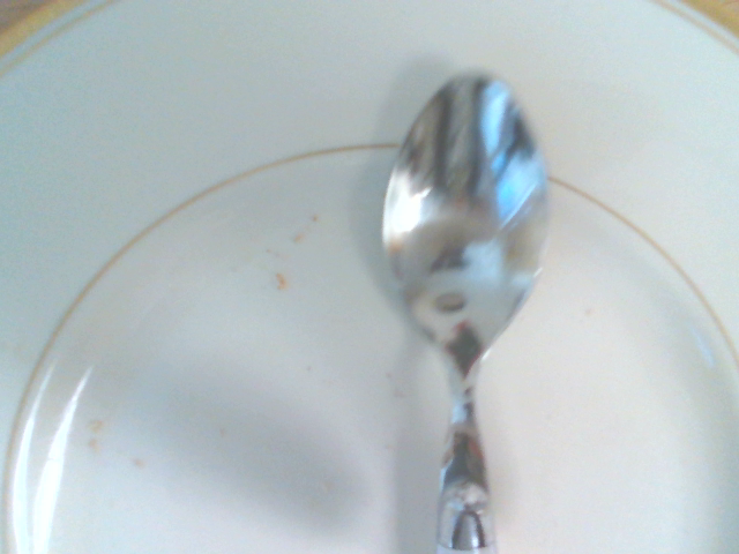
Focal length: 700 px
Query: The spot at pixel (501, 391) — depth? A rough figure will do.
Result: About 16 cm from the camera.
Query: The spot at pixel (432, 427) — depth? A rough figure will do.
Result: About 16 cm from the camera.
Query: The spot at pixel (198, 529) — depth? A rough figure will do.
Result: About 16 cm from the camera.
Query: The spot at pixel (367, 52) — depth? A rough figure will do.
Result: About 14 cm from the camera.
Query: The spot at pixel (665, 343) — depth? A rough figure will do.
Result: About 16 cm from the camera.
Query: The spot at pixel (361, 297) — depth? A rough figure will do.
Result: About 16 cm from the camera.
